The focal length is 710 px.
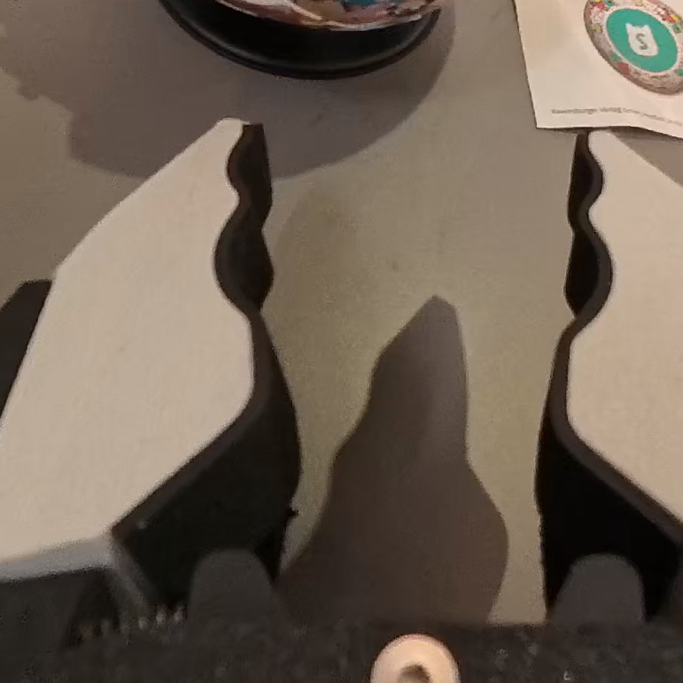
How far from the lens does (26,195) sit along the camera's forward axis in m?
0.17

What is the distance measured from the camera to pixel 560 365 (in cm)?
7.9

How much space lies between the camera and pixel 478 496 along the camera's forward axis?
16.9 centimetres

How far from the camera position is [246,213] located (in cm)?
10.1

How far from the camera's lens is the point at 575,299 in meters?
0.11
